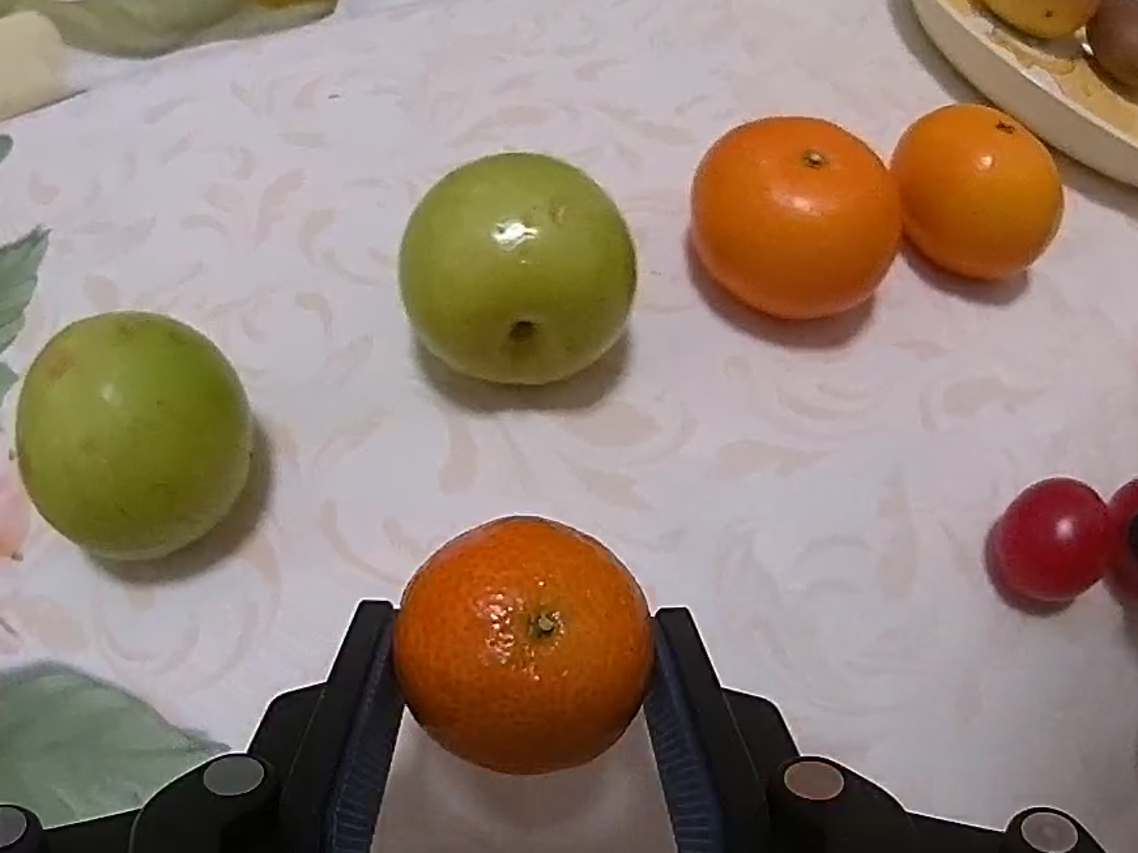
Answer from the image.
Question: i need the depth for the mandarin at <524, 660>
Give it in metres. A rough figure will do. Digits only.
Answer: 0.10

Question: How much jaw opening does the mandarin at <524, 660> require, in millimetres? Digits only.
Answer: 34

